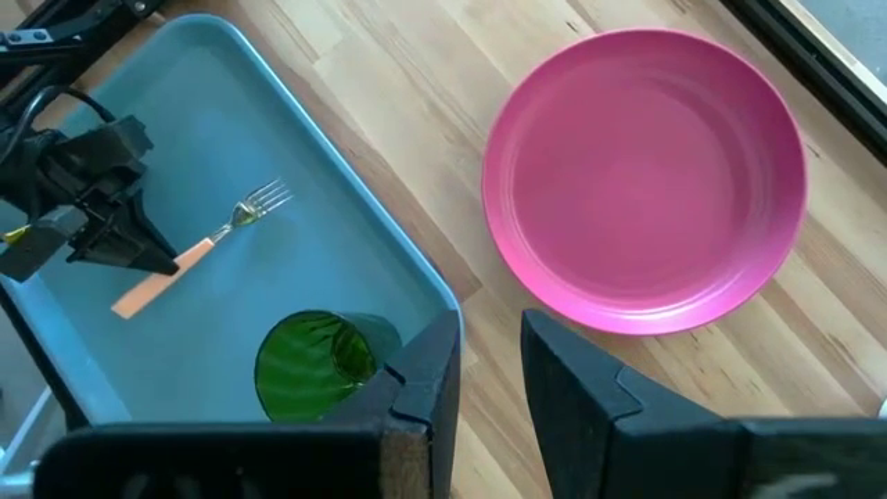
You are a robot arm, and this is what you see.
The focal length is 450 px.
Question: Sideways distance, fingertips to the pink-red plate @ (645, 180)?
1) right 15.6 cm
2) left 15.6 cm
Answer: 1

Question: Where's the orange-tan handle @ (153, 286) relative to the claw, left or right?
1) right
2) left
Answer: 2

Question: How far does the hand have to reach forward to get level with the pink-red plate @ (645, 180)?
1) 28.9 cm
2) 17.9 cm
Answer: 1

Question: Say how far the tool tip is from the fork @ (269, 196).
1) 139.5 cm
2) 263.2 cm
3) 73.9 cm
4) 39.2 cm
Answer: 4

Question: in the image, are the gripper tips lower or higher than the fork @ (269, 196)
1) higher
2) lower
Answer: 2

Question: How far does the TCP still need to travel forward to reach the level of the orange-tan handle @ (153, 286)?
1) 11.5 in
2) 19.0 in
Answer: 1

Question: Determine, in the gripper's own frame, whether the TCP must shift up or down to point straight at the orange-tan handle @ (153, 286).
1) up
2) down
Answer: 2

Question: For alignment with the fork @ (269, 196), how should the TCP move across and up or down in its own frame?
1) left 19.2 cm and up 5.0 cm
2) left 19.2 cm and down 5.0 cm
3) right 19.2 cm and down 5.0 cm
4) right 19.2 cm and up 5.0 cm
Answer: 2

